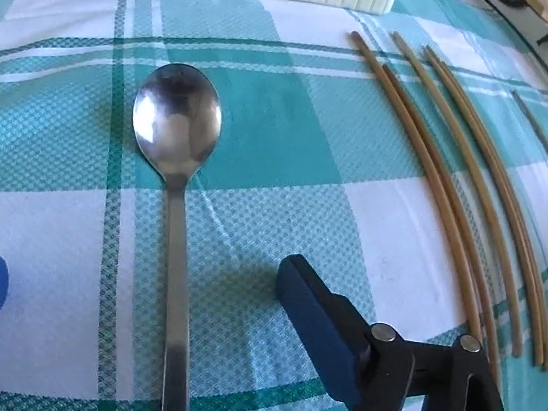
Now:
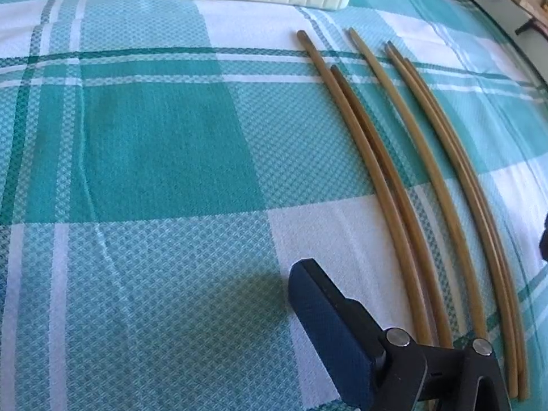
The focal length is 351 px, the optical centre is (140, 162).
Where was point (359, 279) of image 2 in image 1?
[418, 244]
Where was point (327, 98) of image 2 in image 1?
[381, 92]
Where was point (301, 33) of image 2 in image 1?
[354, 34]
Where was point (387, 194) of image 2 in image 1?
[436, 177]
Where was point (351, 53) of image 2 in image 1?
[397, 55]
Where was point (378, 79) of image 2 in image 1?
[420, 78]
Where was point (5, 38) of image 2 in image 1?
[85, 20]
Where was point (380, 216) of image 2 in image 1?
[430, 194]
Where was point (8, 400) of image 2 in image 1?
[124, 361]
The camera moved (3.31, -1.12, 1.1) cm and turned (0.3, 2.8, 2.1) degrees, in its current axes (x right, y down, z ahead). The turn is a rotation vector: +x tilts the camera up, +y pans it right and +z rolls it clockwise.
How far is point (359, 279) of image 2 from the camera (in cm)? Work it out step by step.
Match in image 1: (418, 244)
Lens distortion: too large to triangulate
Depth: about 10.7 cm
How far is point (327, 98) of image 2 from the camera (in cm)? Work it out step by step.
Match in image 1: (381, 92)
Lens distortion: too large to triangulate
Depth: about 16.2 cm
